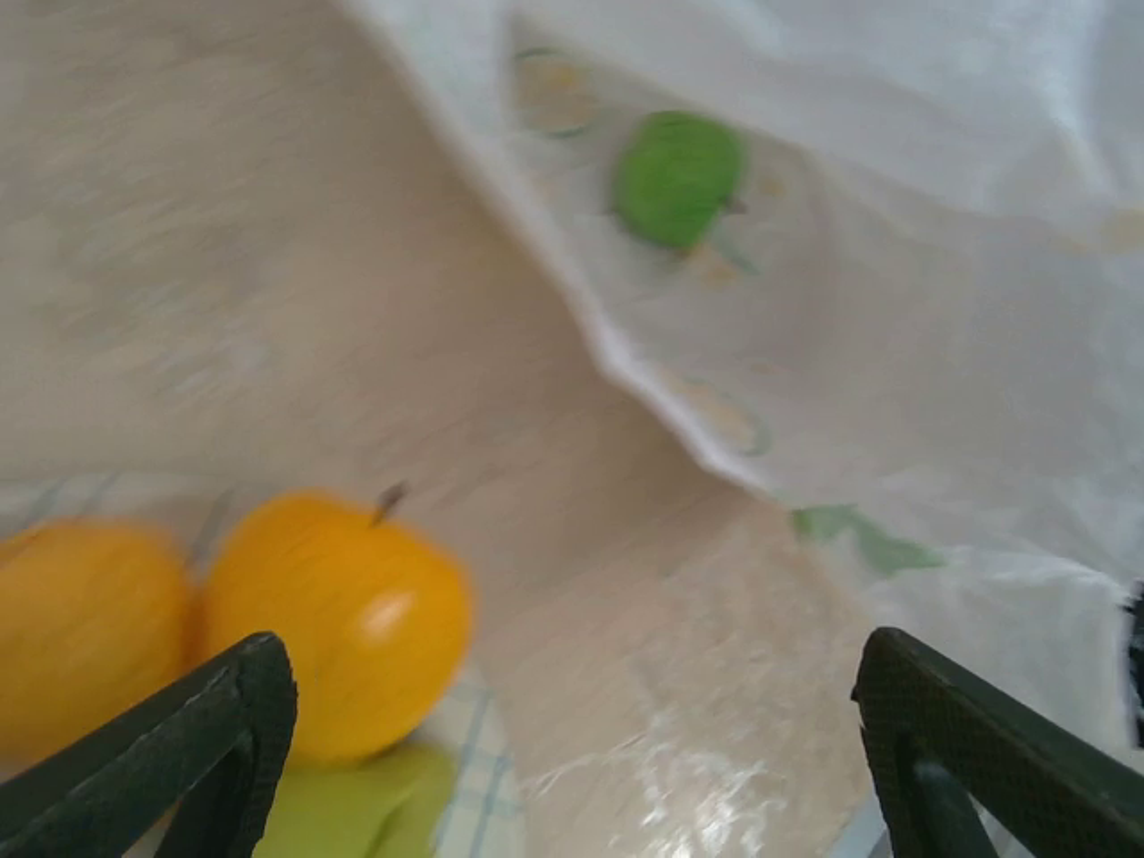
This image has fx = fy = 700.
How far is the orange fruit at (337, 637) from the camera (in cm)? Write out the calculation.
True size ≈ 7.3 cm
Endpoints: (218, 559), (437, 702)
Apparent size = √((437 - 218)² + (702 - 559)²) = 262 px
Depth = focal length × true size / apparent size = 700 × 7.3 / 262 = 19.5 cm
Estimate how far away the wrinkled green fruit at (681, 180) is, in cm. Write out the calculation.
True size ≈ 6.6 cm
Endpoints: (624, 152), (727, 203)
Apparent size = √((727 - 624)² + (203 - 152)²) = 115 px
Depth = focal length × true size / apparent size = 700 × 6.6 / 115 = 40.2 cm
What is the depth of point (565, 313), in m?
0.357
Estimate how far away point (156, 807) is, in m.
0.067
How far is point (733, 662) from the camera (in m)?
0.308
